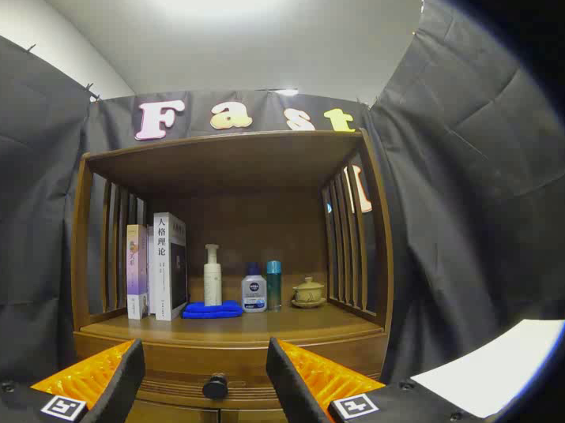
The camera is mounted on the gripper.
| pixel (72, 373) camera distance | 0.06 meters |
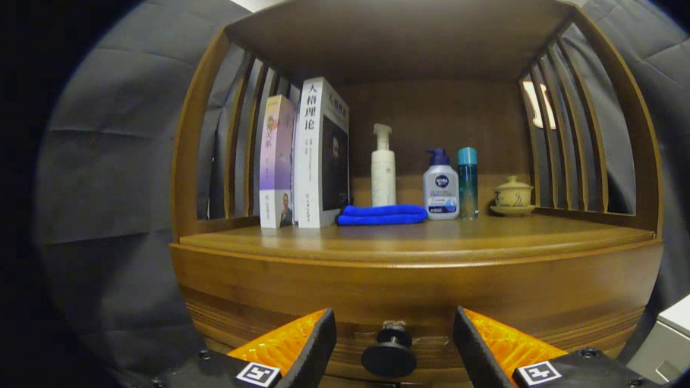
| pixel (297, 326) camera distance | 0.12 meters |
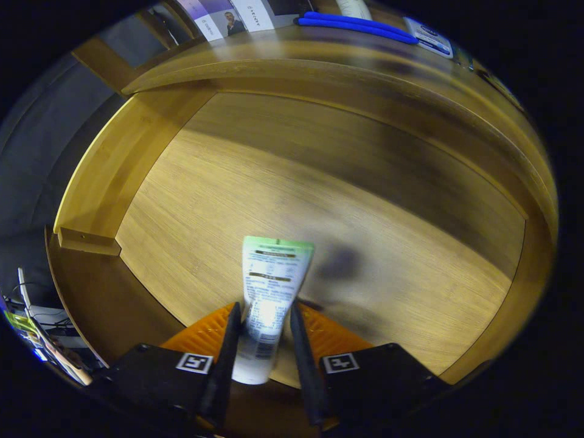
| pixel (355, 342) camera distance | 0.08 meters |
